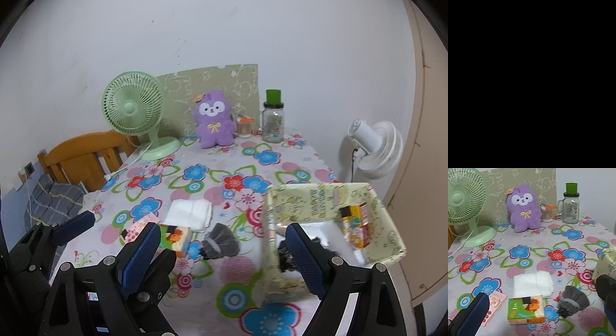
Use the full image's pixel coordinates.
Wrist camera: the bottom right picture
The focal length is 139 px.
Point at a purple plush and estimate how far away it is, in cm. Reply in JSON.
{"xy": [523, 209], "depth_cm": 55.0}
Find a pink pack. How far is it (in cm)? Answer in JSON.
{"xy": [493, 304], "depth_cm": 27.5}
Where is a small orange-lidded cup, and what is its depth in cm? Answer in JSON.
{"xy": [548, 212], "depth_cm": 62.6}
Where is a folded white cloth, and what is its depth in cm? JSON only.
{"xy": [533, 284], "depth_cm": 30.7}
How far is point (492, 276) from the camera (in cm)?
36.2
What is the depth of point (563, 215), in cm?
61.7
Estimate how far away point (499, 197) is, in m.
0.602
